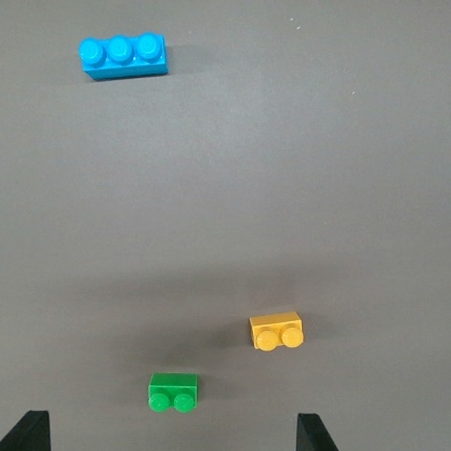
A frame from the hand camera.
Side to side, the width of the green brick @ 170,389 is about 1.7 in.
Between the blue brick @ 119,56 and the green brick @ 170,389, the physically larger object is the blue brick.
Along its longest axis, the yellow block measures 2.4 in.
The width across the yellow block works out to 1.6 in.
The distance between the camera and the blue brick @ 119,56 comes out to 17.9 in.
